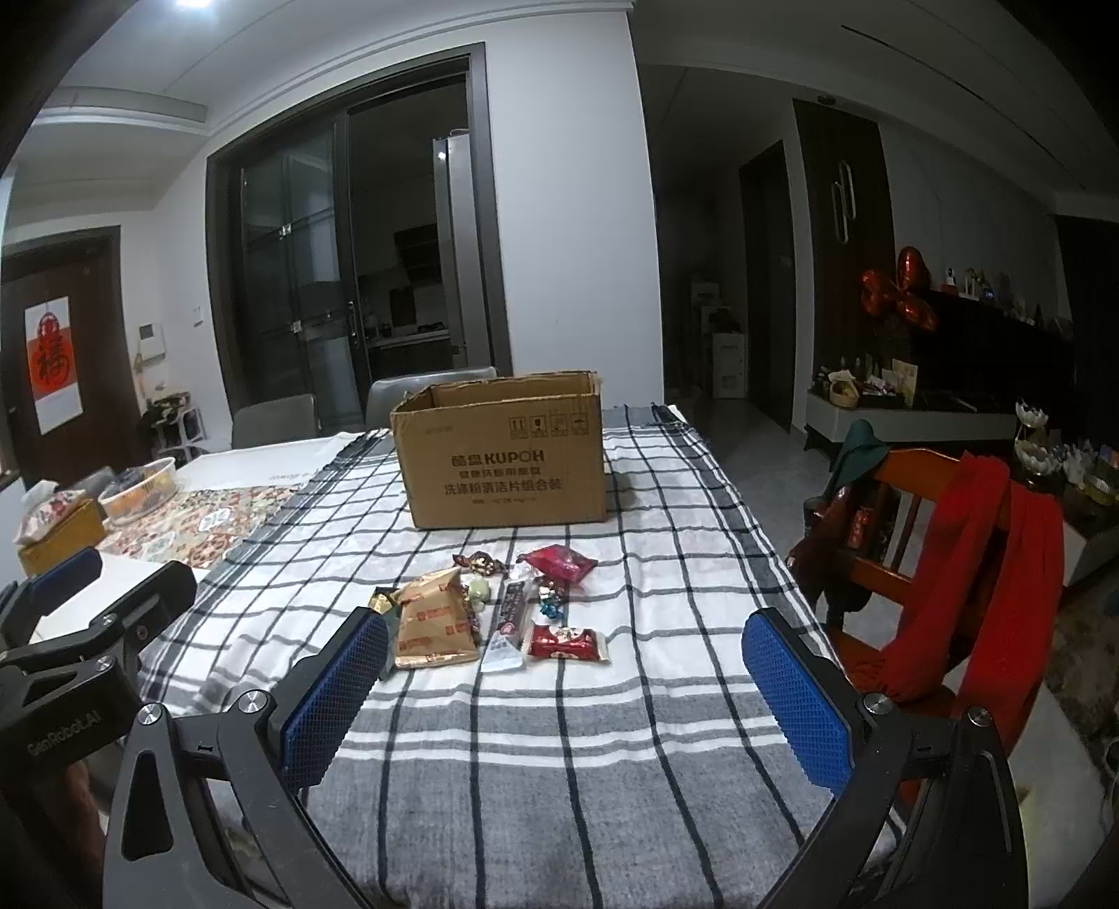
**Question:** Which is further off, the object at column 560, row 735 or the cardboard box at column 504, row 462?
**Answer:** The cardboard box.

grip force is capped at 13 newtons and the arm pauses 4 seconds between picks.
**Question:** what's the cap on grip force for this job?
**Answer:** 13 newtons

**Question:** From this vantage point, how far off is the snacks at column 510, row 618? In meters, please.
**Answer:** 0.339 m.

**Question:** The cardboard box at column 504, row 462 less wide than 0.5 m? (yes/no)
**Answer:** Yes.

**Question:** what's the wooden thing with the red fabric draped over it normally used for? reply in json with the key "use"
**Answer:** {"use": "sitting on"}

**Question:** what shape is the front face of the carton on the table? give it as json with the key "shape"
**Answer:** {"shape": "rectangle"}

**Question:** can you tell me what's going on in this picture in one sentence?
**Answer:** a gripper with blue pads is held over a table with a checked cloth, where a pile of small wrapped packets sits in front of an open cardboard box in a dim home.

